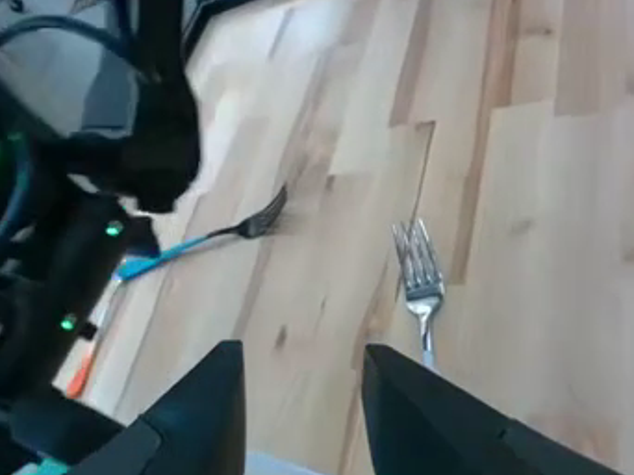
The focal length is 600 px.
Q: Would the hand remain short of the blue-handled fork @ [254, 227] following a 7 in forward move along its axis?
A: Yes
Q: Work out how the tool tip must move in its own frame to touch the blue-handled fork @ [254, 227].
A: Left by 0.3 in / down by 3.7 in / forward by 16.0 in
